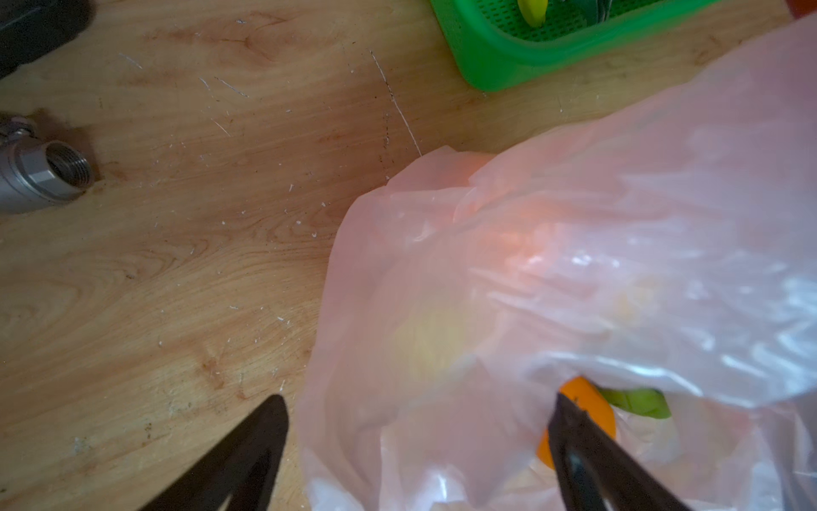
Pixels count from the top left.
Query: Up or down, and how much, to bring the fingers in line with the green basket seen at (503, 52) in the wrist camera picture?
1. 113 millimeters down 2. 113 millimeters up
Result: 2
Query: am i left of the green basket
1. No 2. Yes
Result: 2
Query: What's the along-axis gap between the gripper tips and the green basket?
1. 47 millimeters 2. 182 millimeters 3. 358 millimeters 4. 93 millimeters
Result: 2
